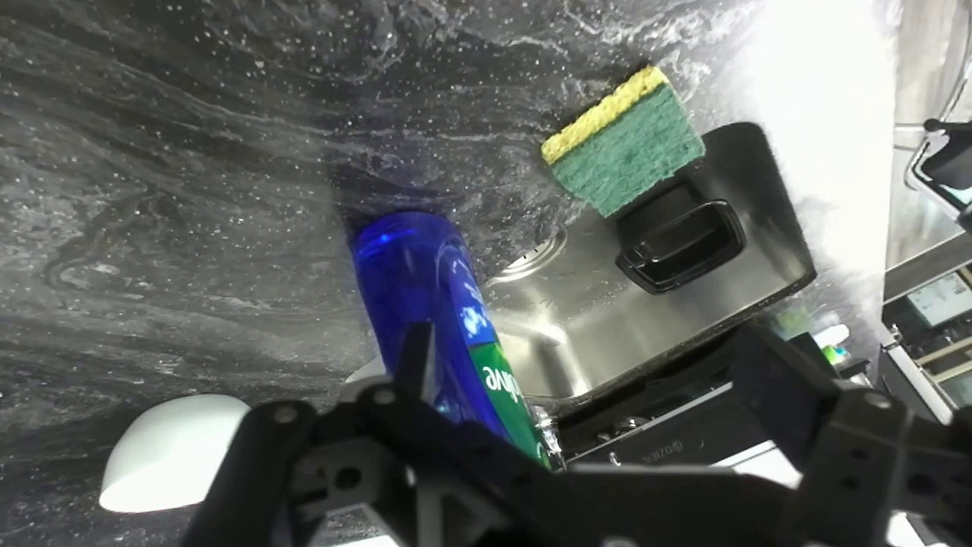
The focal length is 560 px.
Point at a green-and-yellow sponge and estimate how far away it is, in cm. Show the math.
Location: (623, 149)
Edge pixels: (562, 185), (682, 105)
Span in the image = √((682 − 562)² + (185 − 105)²) = 144 px
Physical span ≈ 7.2 cm
Distance = focal length × physical span ÷ span in the image = 560 × 7.2 ÷ 144 = 28.0 cm
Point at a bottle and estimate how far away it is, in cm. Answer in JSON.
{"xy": [413, 264], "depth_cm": 28.4}
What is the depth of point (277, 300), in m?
0.337
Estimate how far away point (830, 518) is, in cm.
7.5
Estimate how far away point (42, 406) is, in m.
0.348
